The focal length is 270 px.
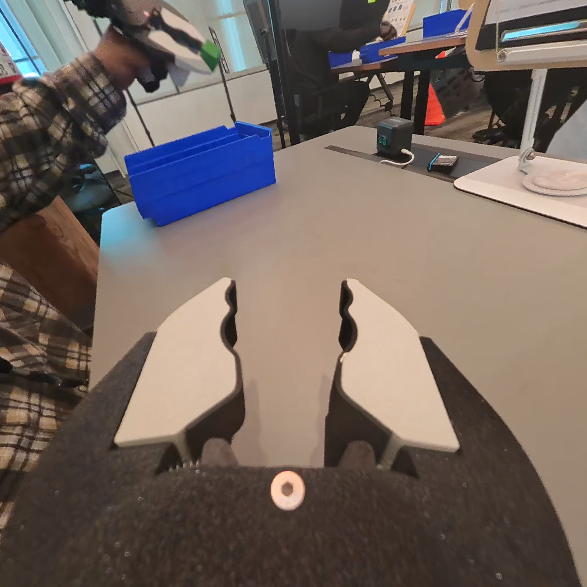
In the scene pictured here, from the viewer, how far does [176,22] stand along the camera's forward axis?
17.20 inches

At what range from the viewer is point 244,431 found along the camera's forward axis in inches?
8.39

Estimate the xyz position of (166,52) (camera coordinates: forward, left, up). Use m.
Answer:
(0.421, 0.192, 0.361)

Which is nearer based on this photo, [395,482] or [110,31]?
[395,482]

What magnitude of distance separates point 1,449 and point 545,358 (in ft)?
1.415

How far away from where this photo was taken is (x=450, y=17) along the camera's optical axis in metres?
1.822

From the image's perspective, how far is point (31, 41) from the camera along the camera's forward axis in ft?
10.529

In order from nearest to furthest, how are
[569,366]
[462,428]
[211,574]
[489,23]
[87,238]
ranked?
[211,574]
[462,428]
[569,366]
[489,23]
[87,238]

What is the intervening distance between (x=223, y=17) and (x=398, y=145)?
17.357ft

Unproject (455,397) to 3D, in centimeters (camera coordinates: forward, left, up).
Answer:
(7.1, -4.2, -2.7)

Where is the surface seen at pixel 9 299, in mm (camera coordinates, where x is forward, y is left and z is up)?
(324, 343, -9)

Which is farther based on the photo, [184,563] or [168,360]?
[168,360]

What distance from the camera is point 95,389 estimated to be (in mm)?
70

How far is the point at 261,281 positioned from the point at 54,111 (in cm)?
42.3

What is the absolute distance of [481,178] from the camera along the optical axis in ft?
1.484

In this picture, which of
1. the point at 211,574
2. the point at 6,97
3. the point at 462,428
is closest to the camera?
the point at 211,574

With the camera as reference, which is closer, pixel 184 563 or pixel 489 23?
pixel 184 563

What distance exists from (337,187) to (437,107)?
3.702 meters

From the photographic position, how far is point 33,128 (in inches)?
16.07

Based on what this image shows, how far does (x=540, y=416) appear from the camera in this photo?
0.612 feet

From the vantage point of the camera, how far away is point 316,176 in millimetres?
599

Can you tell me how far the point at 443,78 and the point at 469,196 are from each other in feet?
8.700

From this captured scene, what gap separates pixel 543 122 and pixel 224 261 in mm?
2747
